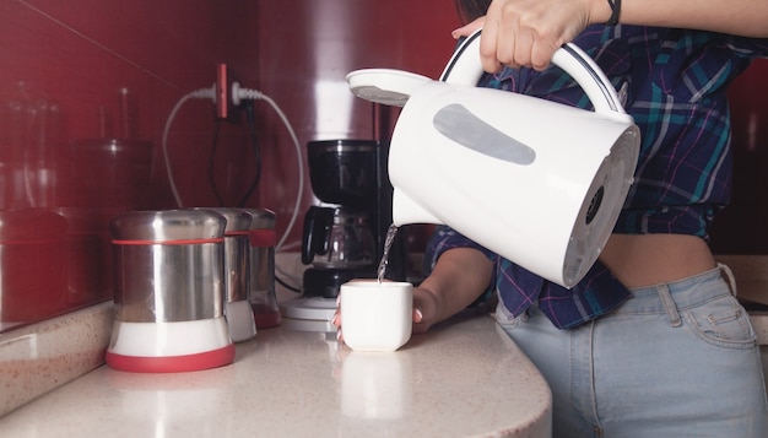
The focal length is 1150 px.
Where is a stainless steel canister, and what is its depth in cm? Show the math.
Location: (237, 275)
Endpoints: (233, 209), (241, 340)
Apparent size = √((241 − 233)² + (340 − 209)²) = 131 px
True size ≈ 15.2 cm
Depth = focal length × true size ÷ apparent size = 1150 × 15.2 ÷ 131 = 133.4 cm
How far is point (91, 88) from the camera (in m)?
1.27
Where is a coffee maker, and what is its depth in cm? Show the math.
Location: (346, 221)
Endpoints: (324, 318), (358, 140)
Apparent size = √((358 − 324)² + (318 − 140)²) = 181 px
True size ≈ 27.3 cm
Depth = focal length × true size ÷ apparent size = 1150 × 27.3 ÷ 181 = 173.5 cm
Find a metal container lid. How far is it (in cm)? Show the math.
Location: (168, 226)
Endpoints: (109, 227), (226, 223)
Apparent size = √((226 − 109)² + (227 − 223)²) = 117 px
True size ≈ 11.9 cm
Depth = focal length × true size ÷ apparent size = 1150 × 11.9 ÷ 117 = 117.0 cm
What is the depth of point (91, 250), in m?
1.26
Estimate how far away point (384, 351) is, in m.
1.29
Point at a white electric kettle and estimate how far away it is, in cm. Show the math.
Location: (509, 161)
Endpoints: (350, 87), (620, 205)
Apparent size = √((620 − 350)² + (205 − 87)²) = 295 px
True size ≈ 28.1 cm
Depth = focal length × true size ÷ apparent size = 1150 × 28.1 ÷ 295 = 109.5 cm
